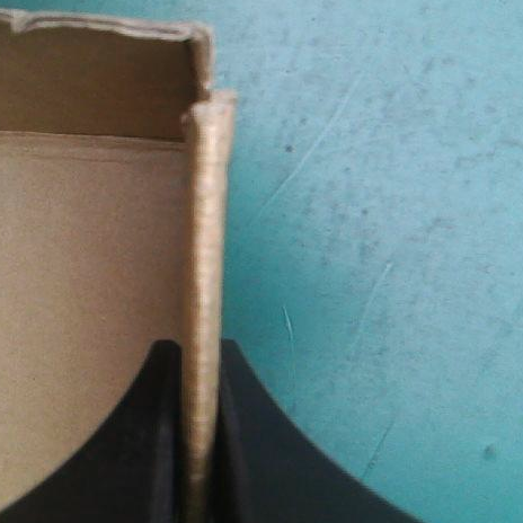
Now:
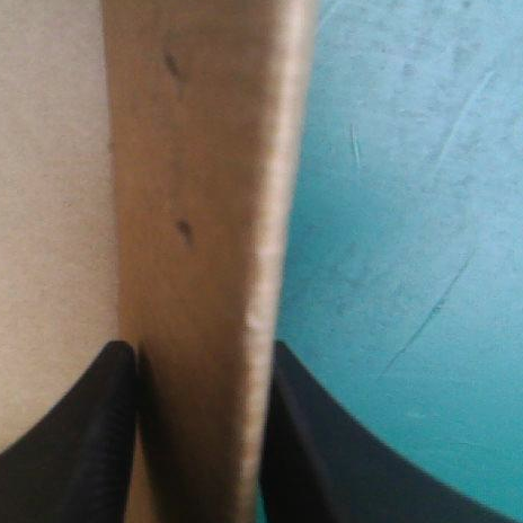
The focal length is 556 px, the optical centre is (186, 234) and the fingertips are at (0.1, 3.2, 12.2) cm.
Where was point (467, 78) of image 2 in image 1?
[372, 268]
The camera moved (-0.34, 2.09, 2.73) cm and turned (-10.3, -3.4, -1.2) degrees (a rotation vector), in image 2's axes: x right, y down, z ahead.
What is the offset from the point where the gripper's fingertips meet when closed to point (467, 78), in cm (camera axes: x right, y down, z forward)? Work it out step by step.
Same point in image 1: (372, 268)
Lens distortion: small
With the camera's turn undone = (372, 268) rotated by (10.3, 3.4, 1.2) degrees = (411, 172)
Disparity in y = 172 − 78 = 94 px
Pixels from centre = 172 − 234 = -62 px
Depth = (focal length × move down − pixels from centre × move ahead) / disparity = (556 × 2.09 − (-62) × 2.73) / 94 = (1162.04 − (-169.26)) / 94 = 1331.3 / 94 = 14.2 cm
Right of the camera = (x − centre x) × depth / focal length = (467 − 186) × 14.2 / 556 = 7.2 cm
Down from the camera = (y − centre y) × depth / focal length = (78 − 234) × 14.2 / 556 = -4.0 cm
Offset = (right, down, depth) − fingertips = (7.2, -4.0, 14.2) − (0.1, 3.2, 12.2) = (7.1, -7.2, 2.0) cm
Between the fingers? no
